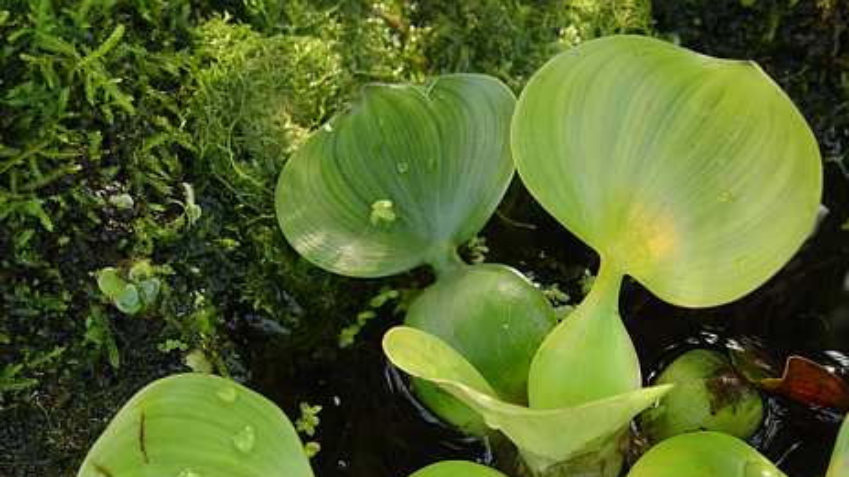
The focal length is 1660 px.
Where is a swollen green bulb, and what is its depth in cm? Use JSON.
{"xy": [703, 399], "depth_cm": 38.7}
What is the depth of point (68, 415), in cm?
39.1
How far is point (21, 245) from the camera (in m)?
0.38
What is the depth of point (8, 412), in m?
0.39
